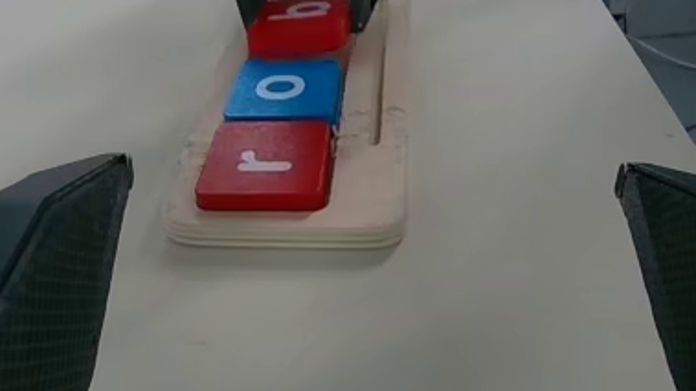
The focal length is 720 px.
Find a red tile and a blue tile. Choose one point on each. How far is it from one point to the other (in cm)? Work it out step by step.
Red tile: at (263, 166), depth ≈ 18.2 cm
Blue tile: at (272, 92), depth ≈ 20.8 cm
Offset in the image plane ≈ 2.0 cm
Depth offset = 20.8 − 18.2 = 2.6 cm
Distance = √(offset in the image plane² + depth offset²) = √(2.0² + 2.6²) = 3.3 cm
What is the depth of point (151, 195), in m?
0.20
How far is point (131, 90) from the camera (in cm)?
23.9
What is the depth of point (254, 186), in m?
0.18
